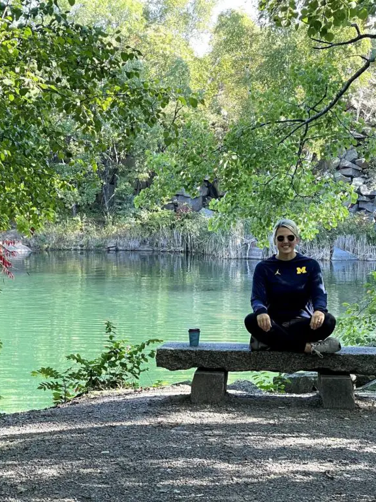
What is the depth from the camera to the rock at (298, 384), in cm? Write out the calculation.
Edges: (274, 381), (317, 377)
True span across the view ≈ 41.8 cm
Apparent span = √((317 - 274)² + (381 - 377)²) = 43 px
Focal length ≈ 660 px
Distance = focal length × true span / apparent span = 660 × 41.8 / 43 = 641.6 cm
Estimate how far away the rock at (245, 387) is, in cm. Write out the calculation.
Edges: (227, 385), (263, 391)
True span across the view ≈ 35.7 cm
Apparent span = √((263 - 227)² + (391 - 385)²) = 36 px
Distance = focal length × true span / apparent span = 660 × 35.7 / 36 = 654.5 cm
